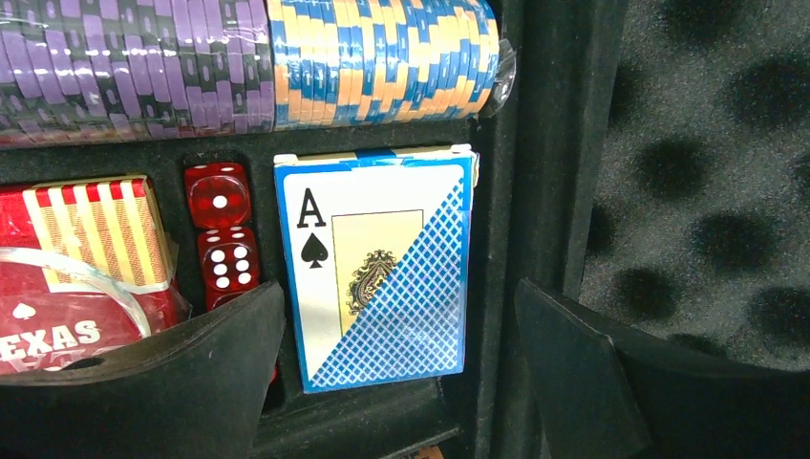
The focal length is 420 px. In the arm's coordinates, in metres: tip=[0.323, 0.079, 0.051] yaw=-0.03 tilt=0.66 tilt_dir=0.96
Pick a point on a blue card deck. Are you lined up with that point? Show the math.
Blue card deck: pixel (377, 278)
Going straight down, the gripper lands at: (383, 282)
Offset right in the picture ~ -0.002 m
Offset up in the picture ~ 0.002 m
Picture right, in the arm's axes = (cos(yaw), sin(yaw)) = (cos(-0.03), sin(-0.03)) = (1.000, -0.030)
Picture up, in the arm's axes = (-sin(yaw), cos(yaw)) = (0.030, 1.000)
Move = offset right * picture right + offset up * picture up = -0.002 * (1.000, -0.030) + 0.002 * (0.030, 1.000) = (-0.002, 0.002) m
Target = tip + move = (0.323, 0.079) + (-0.002, 0.002) = (0.321, 0.081) m
Length of the move = sqrt((-0.002)**2 + 0.002**2) = 0.003 m
Lined up (within 0.02 m)? 0.003 < 0.02, so yes
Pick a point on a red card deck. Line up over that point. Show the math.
Red card deck: pixel (86, 253)
Going straight down, the gripper lands at: (383, 282)
Offset right in the picture ~ -0.085 m
Offset up in the picture ~ 0.024 m
Picture right, in the arm's axes = (cos(yaw), sin(yaw)) = (cos(-0.03), sin(-0.03)) = (1.000, -0.030)
Picture up, in the arm's axes = (-sin(yaw), cos(yaw)) = (0.030, 1.000)
Move = offset right * picture right + offset up * picture up = -0.085 * (1.000, -0.030) + 0.024 * (0.030, 1.000) = (-0.084, 0.027) m
Target = tip + move = (0.323, 0.079) + (-0.084, 0.027) = (0.239, 0.106) m
Length of the move = sqrt((-0.084)**2 + 0.027**2) = 0.088 m
Lined up to begin with (within 0.02 m)? 0.088 >= 0.02, so no
